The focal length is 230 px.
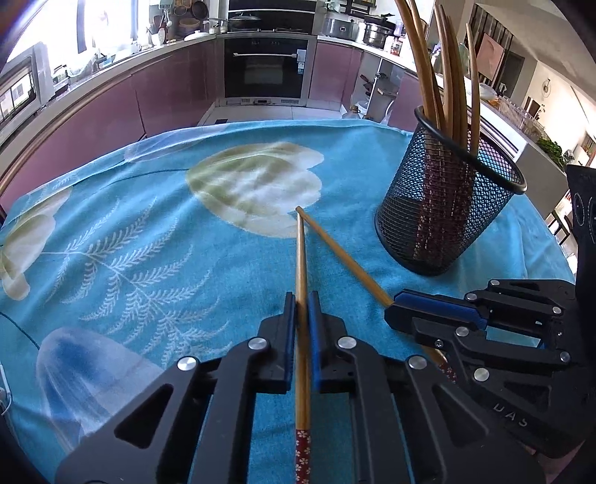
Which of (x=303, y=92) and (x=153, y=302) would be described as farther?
(x=303, y=92)

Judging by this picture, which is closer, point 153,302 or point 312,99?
point 153,302

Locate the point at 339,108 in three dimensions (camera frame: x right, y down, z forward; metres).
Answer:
(0.417, -1.378, 2.077)

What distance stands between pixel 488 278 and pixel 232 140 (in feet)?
0.96

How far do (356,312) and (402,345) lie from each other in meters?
0.04

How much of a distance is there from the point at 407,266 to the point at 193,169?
7.99 inches

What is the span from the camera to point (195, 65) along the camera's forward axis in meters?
1.19

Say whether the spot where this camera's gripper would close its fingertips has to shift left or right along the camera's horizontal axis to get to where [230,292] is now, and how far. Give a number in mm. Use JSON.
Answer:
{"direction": "left", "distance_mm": 42}

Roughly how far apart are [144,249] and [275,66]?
7.352 ft

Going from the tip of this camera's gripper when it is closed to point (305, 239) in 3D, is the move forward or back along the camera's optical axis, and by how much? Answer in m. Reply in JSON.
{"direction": "forward", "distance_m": 0.032}

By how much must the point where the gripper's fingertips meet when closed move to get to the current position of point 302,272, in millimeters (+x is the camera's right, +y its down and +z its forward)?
(2, -16, 5)

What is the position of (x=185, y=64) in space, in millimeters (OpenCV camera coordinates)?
(-740, -1139, 1012)

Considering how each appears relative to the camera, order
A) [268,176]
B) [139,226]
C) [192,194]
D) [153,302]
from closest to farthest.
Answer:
[153,302]
[139,226]
[192,194]
[268,176]

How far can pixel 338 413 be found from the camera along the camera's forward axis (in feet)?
0.32

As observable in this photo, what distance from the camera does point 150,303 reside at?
0.386ft

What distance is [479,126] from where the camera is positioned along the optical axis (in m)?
0.12

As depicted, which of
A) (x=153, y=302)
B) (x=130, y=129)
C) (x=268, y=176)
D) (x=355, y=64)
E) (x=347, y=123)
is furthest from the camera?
(x=355, y=64)

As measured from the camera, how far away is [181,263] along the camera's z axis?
13.9cm

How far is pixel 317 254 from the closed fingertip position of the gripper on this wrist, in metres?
0.04

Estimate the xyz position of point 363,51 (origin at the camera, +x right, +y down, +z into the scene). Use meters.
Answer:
(0.529, -1.567, 1.355)

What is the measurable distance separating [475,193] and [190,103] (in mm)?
1760

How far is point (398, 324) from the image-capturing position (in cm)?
12.0

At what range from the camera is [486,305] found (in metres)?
0.10

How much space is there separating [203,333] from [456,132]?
8.59 inches

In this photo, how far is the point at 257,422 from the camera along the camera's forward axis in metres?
0.09

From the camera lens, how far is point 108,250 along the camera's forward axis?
133 millimetres

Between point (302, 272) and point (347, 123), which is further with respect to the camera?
point (347, 123)
